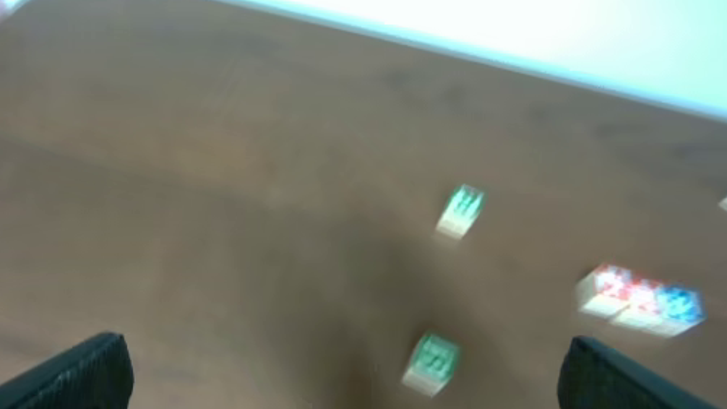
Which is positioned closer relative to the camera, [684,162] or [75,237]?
[75,237]

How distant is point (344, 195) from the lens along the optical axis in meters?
0.492

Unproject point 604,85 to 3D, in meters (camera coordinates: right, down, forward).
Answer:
(0.346, -0.171, 0.684)

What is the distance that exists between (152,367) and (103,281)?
0.301 ft

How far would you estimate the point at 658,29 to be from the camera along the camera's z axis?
2.119 feet

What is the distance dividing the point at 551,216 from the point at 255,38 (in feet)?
1.441

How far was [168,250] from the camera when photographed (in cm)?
42.2

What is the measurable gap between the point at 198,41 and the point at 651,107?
0.631 meters

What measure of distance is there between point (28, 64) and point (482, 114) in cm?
55.8

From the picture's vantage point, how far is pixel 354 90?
59.3 centimetres

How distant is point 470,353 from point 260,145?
0.301 metres

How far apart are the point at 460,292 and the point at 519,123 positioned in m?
0.268

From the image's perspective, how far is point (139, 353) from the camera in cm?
36.6

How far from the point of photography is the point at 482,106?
614mm

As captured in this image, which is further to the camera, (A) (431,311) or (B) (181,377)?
(A) (431,311)

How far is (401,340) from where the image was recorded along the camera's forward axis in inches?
16.08

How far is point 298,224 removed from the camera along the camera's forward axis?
1.513ft

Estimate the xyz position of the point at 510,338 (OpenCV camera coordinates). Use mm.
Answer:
(131, 120, 427)

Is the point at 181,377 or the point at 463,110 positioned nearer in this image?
the point at 181,377

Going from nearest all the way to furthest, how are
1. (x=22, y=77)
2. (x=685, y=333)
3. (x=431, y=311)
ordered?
(x=431, y=311) < (x=685, y=333) < (x=22, y=77)

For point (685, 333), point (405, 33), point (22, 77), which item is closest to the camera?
point (685, 333)

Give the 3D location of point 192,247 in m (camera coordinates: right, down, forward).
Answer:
(-0.158, 0.040, 0.428)

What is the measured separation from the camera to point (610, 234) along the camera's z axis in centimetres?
51.7
